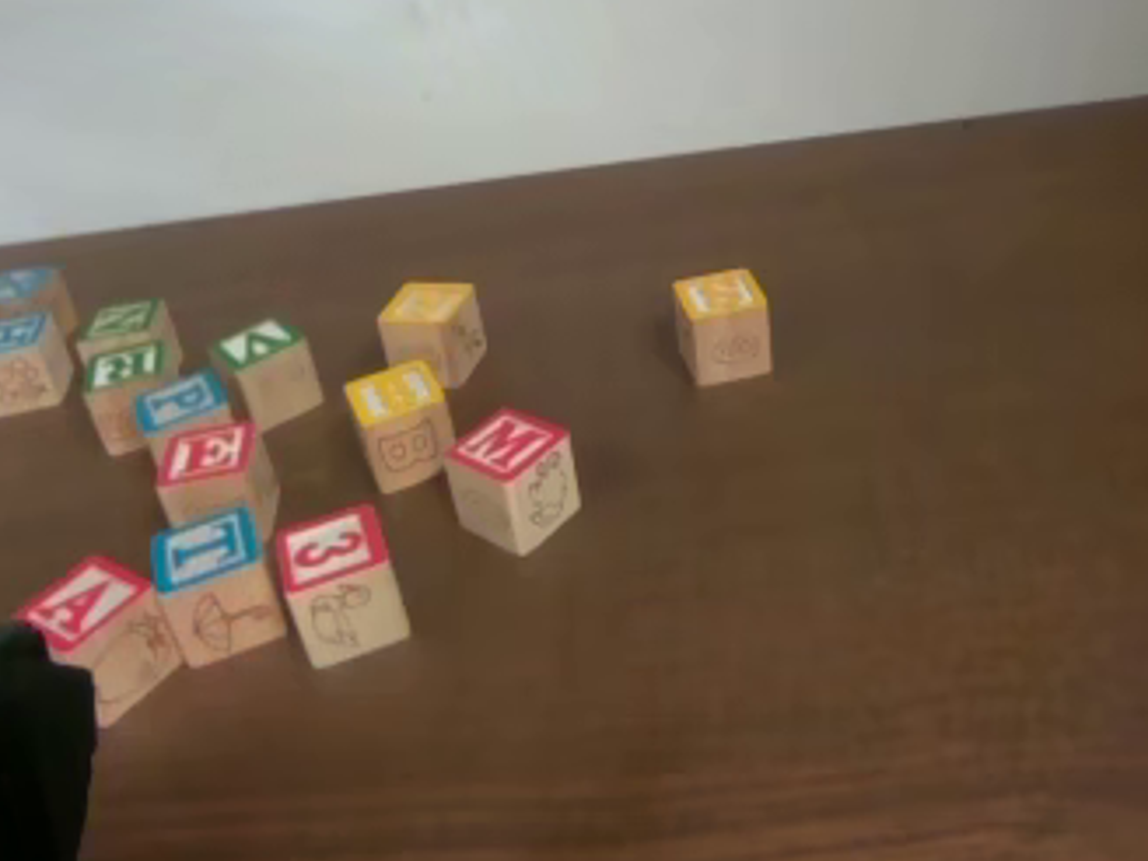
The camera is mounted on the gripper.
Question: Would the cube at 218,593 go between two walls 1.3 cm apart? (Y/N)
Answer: N

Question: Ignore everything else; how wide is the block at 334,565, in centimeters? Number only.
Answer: 2.9

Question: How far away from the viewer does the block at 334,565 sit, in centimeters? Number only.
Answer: 32.7

